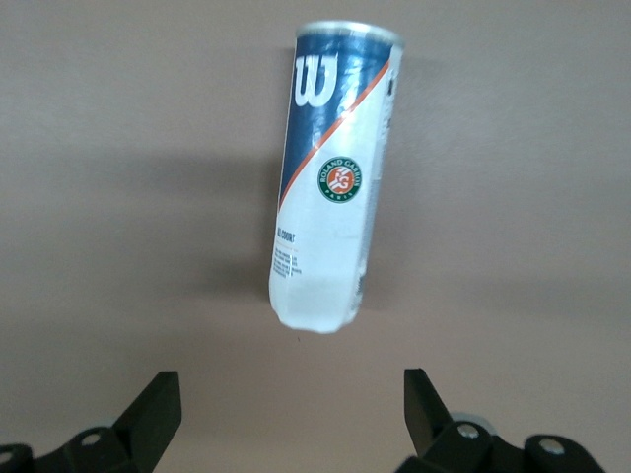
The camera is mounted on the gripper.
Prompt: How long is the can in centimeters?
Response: 21.0

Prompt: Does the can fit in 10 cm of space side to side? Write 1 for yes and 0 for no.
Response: 1

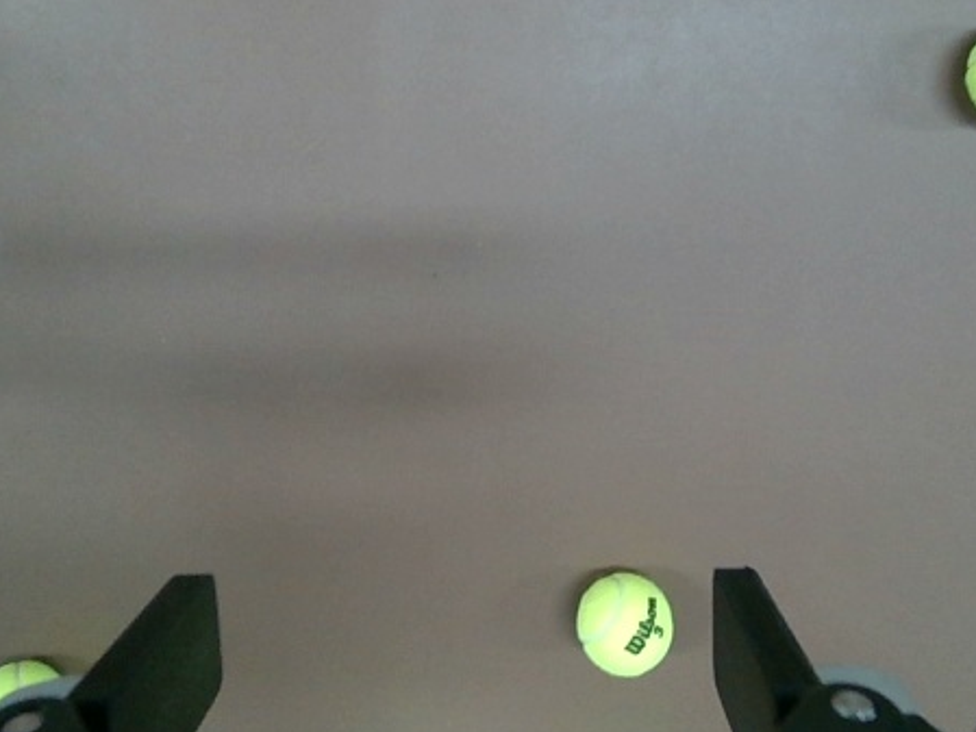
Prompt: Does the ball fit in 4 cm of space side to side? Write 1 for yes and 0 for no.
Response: 0

